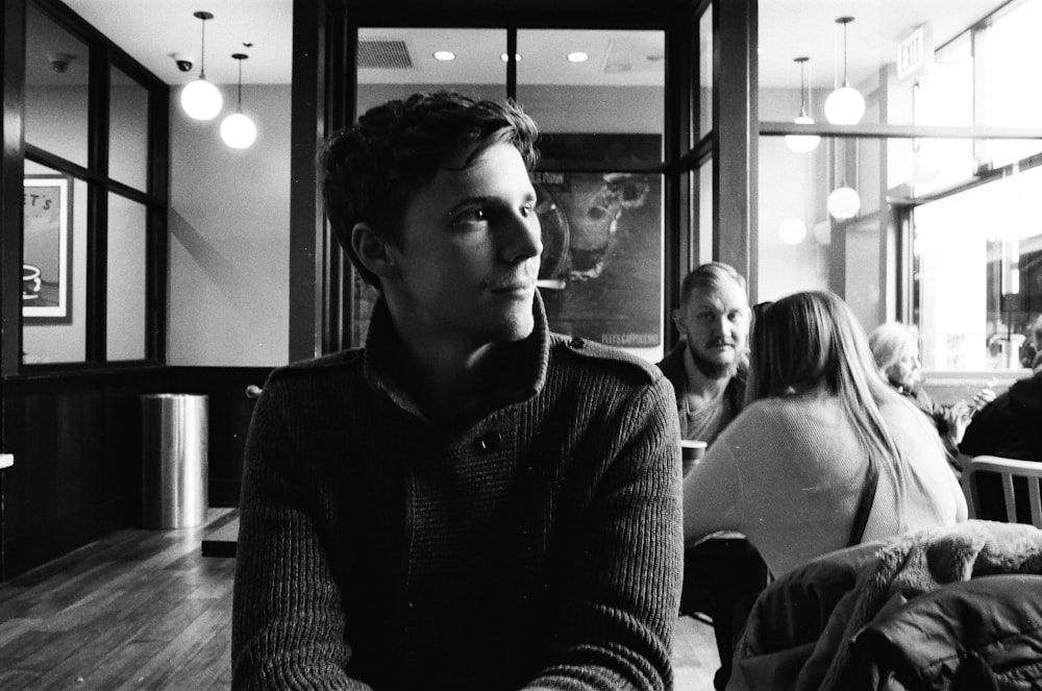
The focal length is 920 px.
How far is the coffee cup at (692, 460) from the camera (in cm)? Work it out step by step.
Edges: (685, 439), (685, 476)
True span ≈ 8.5 cm
Span in pixels = 476 - 439 = 37 px
Depth = focal length × true span / span in pixels = 920 × 8.5 / 37 = 211.4 cm
